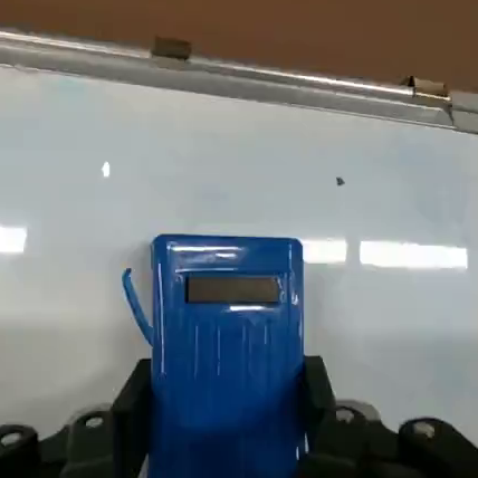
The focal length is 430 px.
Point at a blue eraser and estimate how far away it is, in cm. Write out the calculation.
Pixel: (228, 330)
Edges: (152, 360), (303, 360)
Span in the image = 303 - 152 = 151 px
True span: about 4.7 cm
Depth = focal length * true span / span in the image = 430 * 4.7 / 151 = 13.4 cm
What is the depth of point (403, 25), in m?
0.22
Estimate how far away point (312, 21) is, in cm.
21.3
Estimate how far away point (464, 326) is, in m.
0.18
